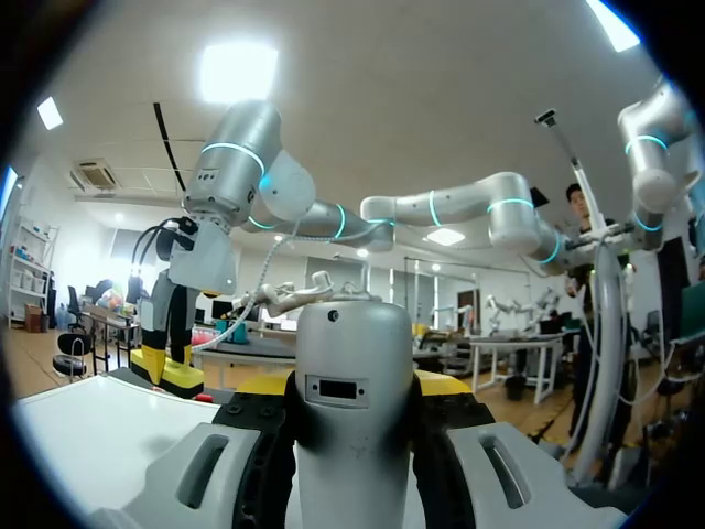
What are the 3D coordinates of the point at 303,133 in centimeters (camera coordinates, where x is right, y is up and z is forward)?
(-53.4, 135.9, 195.1)

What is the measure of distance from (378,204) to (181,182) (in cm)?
331.3

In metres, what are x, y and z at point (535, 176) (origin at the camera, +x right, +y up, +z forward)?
(2.212, 1.193, 2.094)

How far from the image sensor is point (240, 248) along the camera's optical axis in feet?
14.596

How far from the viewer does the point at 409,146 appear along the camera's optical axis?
6.814 ft

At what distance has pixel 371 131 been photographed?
192.5 cm

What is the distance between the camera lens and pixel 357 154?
2.271 m

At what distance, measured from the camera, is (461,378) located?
3.588 m

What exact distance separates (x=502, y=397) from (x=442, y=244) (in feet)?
9.990

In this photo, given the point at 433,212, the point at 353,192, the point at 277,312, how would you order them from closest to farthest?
the point at 433,212 < the point at 277,312 < the point at 353,192

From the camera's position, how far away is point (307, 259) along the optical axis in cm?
513.9

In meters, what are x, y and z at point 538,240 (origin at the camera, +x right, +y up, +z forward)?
(0.429, 0.076, 0.431)

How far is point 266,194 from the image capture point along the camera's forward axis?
0.319m

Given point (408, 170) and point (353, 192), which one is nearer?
point (408, 170)

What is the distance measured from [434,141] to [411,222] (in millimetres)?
1875

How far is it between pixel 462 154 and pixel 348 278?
378.6 centimetres

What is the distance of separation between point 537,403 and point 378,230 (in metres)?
2.823

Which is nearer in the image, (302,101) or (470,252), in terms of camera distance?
(302,101)

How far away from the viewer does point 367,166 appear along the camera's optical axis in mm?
2477

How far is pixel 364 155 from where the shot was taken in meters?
2.292

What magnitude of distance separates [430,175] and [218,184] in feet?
9.003

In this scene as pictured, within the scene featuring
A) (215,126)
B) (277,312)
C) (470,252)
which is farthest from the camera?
(470,252)

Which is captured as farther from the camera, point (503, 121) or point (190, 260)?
point (503, 121)
